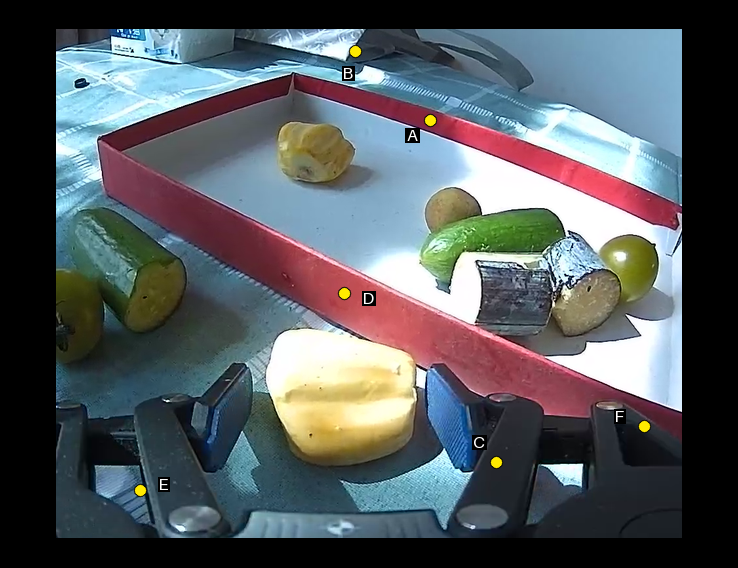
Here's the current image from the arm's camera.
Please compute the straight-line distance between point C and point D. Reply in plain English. Estimated: 11.6 centimetres.
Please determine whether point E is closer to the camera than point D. Yes.
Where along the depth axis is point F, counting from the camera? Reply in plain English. Looks like 7.8 centimetres.
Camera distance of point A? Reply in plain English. Maybe 33.0 centimetres.
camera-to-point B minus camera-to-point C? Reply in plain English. It's 41.3 centimetres deeper.
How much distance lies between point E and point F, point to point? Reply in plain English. Around 12.4 centimetres.
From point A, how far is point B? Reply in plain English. Approximately 21.3 centimetres.
